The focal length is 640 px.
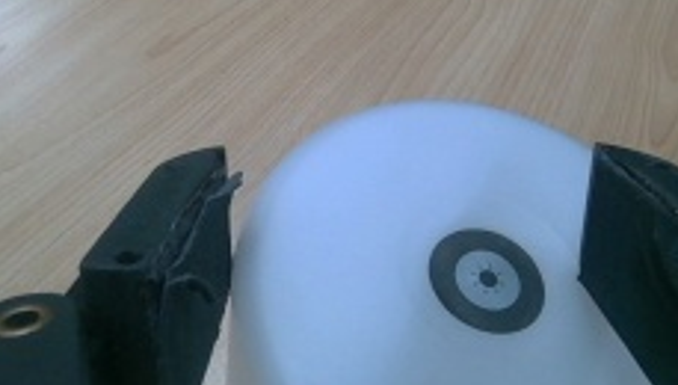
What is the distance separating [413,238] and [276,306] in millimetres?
23

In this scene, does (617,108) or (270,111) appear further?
(617,108)

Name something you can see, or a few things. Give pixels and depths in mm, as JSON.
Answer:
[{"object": "table", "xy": [7, 99], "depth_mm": 264}]

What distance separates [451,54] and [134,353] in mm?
283

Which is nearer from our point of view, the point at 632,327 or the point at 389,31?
the point at 632,327

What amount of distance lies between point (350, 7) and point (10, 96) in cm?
17.1

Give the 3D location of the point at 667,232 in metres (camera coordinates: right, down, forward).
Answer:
(0.040, 0.005, 0.079)

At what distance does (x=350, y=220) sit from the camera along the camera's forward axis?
9.8 cm

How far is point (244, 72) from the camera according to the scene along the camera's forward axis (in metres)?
0.295

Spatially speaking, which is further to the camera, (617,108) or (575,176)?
(617,108)

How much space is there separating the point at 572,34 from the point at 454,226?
29.6 centimetres

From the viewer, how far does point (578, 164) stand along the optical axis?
11.4 centimetres

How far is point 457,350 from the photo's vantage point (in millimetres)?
87

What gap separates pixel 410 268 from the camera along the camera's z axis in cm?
9.3

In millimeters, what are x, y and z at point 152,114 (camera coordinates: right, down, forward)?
(-79, -34, 272)

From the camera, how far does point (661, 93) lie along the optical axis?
33.5cm

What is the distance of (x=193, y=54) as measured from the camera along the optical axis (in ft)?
0.975

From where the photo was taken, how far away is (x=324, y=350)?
8.6 centimetres
